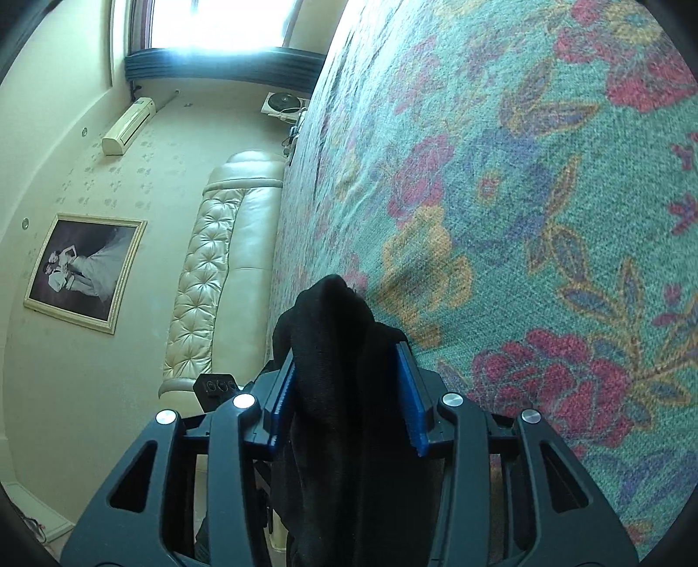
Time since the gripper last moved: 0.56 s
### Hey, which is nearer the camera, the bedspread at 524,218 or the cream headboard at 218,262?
the bedspread

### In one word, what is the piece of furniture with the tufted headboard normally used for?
Sleeping

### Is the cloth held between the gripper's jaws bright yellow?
No, the cloth held by the gripper is black.

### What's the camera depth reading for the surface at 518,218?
about 7.4 centimeters

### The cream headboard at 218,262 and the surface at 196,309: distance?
about 29.9 centimeters

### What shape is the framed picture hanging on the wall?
The framed picture is rectangular.

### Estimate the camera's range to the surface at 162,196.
about 170.9 centimeters

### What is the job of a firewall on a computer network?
A firewall monitors network traffic and blocks connections that are not allowed.

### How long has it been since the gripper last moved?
It has been 0.56 s since the gripper last moved.

